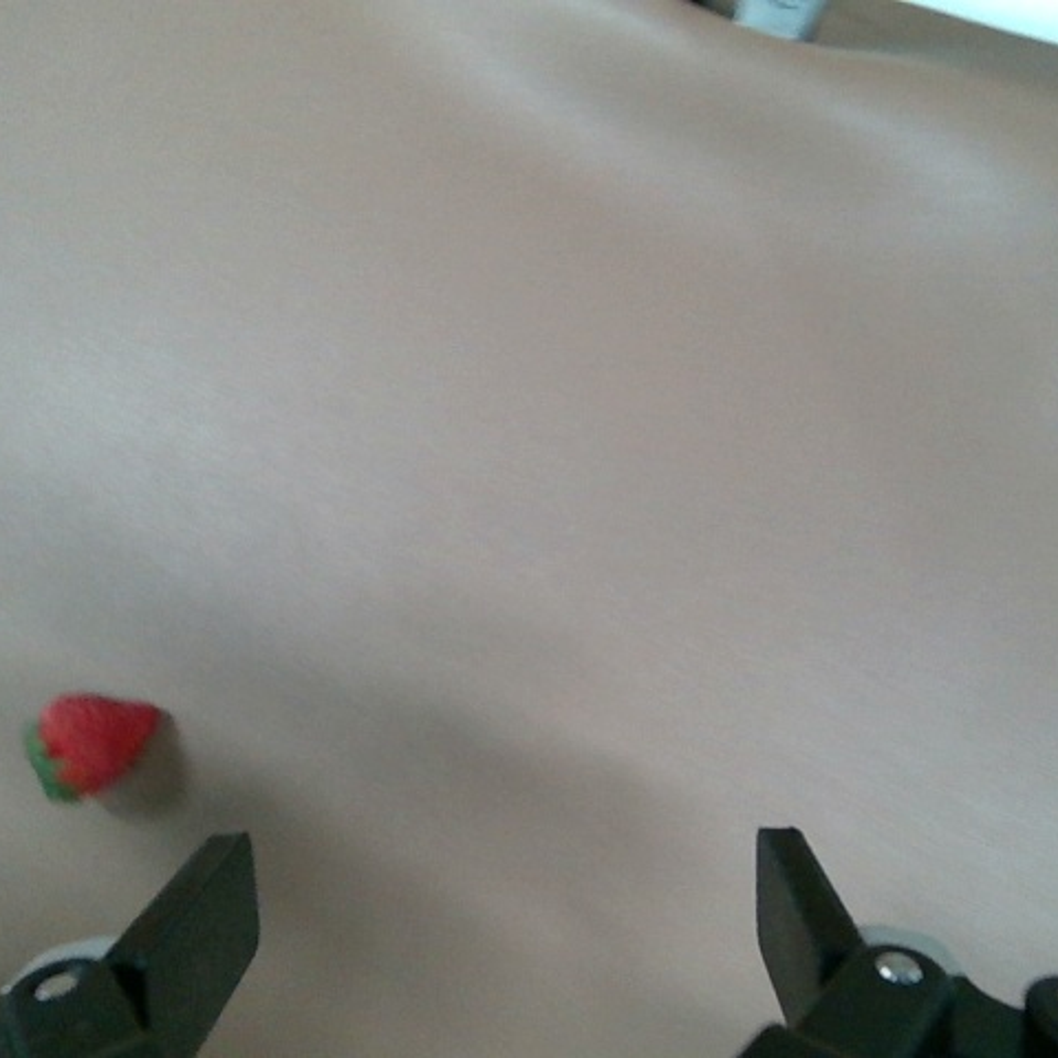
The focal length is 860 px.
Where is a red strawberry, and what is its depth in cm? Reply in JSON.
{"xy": [84, 743], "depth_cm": 26.6}
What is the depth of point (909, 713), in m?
0.260
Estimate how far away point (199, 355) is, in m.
0.305
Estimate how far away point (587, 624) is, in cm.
27.4
